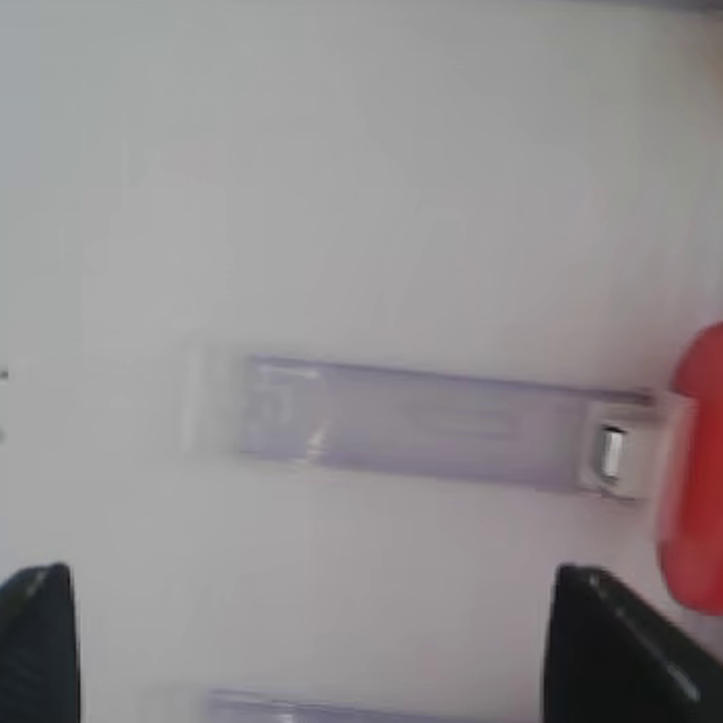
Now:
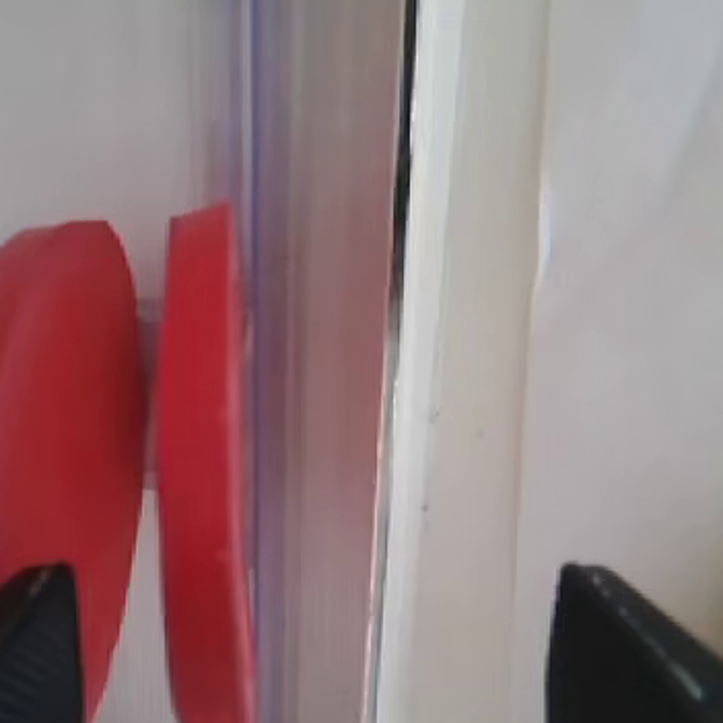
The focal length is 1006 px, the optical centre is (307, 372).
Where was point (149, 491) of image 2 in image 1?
[662, 511]
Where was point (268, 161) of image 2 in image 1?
out of view
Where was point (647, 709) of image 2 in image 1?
on the gripper
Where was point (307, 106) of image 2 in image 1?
out of view
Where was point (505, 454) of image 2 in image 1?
out of view
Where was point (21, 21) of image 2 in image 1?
[631, 222]
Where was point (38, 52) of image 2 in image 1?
[637, 239]
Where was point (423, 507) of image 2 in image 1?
out of view
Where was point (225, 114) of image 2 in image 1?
out of view
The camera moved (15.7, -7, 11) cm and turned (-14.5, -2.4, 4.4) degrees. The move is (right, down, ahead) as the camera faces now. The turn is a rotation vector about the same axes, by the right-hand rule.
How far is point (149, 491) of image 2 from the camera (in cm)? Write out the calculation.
In image 1: (662, 511)
Lens distortion: small
With the camera's turn undone = (662, 511) rotated by (14.5, 2.4, -4.4) degrees = (710, 226)
Parallax in x = 710 − 149 = 561 px
Pixels from centre = 710 − 307 = 403 px
Depth = (focal length × move right − pixels from centre × move ahead) ÷ parallax = (1006 × 15.7 − 403 × 11) ÷ 561 = (15794.2 − 4433) ÷ 561 = 11361.2 ÷ 561 = 20.3 cm
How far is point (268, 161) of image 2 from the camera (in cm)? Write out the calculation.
In image 1: out of view, so can't triangulate
Depth by eye ≈ 18.2 cm
